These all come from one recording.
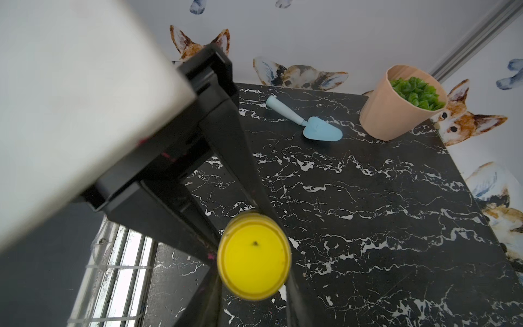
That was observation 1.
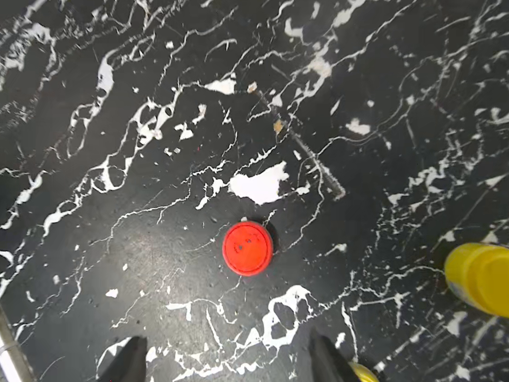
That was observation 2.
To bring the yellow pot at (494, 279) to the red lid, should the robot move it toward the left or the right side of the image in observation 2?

left

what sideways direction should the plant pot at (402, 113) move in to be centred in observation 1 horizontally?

left

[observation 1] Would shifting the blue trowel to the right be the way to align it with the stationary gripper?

no

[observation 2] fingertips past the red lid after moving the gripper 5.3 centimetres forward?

no

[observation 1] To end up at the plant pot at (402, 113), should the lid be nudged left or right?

right

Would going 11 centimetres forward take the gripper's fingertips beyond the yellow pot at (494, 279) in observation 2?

yes

